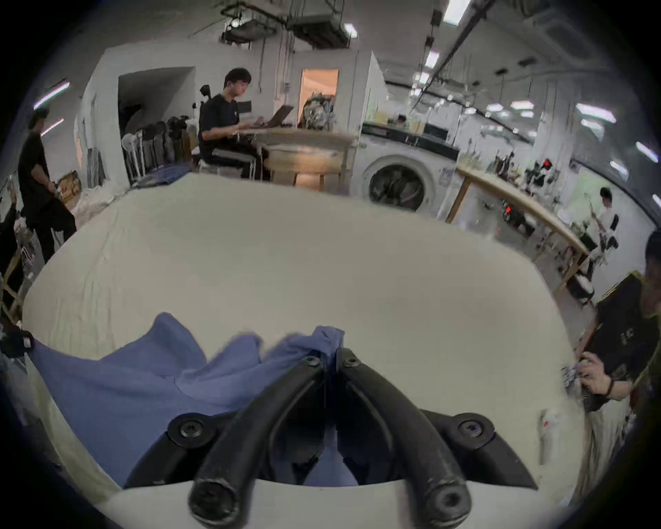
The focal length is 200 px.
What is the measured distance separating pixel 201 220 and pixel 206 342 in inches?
15.38

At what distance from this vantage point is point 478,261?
48.9 centimetres

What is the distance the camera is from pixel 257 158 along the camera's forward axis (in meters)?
1.394

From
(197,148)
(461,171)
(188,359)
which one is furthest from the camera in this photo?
(197,148)

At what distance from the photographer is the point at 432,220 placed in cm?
64.6

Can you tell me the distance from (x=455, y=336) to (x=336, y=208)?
0.492 metres

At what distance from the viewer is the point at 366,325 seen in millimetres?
311

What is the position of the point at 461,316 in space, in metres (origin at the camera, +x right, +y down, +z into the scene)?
(0.269, 0.106, 0.336)

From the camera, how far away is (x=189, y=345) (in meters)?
0.197

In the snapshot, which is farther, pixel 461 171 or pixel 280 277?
pixel 461 171

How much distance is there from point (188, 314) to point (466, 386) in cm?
48.5

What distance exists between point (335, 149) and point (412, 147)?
0.541m

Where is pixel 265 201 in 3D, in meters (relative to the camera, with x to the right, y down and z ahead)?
(-0.213, -0.206, 0.599)

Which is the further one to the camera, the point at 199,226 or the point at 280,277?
the point at 199,226

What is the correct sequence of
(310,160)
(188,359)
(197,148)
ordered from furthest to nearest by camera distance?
(197,148)
(310,160)
(188,359)

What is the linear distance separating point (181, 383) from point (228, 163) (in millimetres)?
1654

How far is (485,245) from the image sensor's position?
57.5cm

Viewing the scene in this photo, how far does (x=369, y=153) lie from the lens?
3.256 feet

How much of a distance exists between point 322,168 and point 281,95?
5192 millimetres

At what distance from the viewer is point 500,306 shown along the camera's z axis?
14.24 inches

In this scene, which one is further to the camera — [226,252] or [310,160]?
[310,160]

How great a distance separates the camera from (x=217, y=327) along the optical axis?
0.270m

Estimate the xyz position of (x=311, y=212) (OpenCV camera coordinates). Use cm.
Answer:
(-5.7, -15.6, 57.3)
